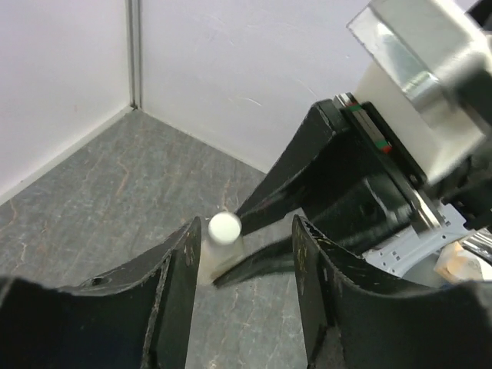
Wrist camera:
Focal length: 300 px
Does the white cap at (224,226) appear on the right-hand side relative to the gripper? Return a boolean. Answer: False
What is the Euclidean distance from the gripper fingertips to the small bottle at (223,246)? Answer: ~1.8 cm.
